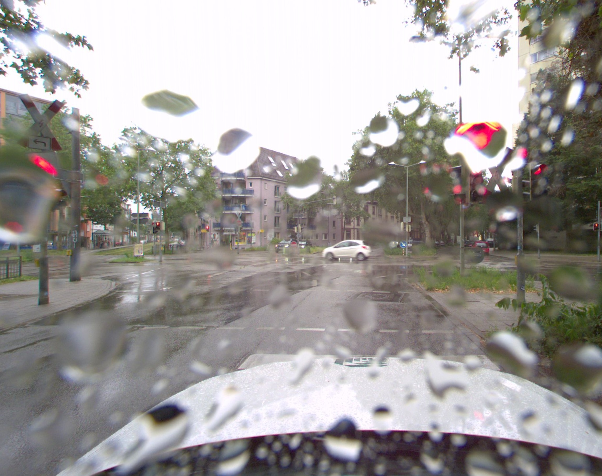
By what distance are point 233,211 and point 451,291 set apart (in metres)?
49.6

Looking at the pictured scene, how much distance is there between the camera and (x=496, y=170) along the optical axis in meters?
6.38

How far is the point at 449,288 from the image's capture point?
8.64 m

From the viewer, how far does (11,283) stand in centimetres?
1434

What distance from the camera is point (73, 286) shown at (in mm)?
12251

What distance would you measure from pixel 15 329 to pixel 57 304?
8.45ft

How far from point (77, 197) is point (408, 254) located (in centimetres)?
2238

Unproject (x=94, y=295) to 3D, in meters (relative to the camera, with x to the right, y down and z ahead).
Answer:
(-5.73, 1.60, 10.27)

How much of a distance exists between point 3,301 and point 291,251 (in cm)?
2207

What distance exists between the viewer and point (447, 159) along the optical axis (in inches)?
264

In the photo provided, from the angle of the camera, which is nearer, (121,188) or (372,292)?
(372,292)

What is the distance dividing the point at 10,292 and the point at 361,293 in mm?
10754

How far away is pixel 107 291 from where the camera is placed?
435 inches

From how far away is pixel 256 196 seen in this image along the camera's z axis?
182ft

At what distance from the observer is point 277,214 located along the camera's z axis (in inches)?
2294

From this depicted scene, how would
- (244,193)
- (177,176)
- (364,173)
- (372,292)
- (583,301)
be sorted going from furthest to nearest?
1. (244,193)
2. (177,176)
3. (364,173)
4. (372,292)
5. (583,301)

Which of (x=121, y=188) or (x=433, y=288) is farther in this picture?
(x=121, y=188)

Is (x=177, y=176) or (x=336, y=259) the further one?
(x=177, y=176)

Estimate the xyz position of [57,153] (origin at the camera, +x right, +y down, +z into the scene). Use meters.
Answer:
(-5.74, -2.02, 8.87)

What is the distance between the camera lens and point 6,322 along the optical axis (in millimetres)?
7147

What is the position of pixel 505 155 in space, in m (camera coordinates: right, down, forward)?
(4.50, -1.79, 6.33)

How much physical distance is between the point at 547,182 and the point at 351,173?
34.1 m

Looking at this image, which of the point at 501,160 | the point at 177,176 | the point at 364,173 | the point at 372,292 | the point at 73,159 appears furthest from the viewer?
the point at 177,176
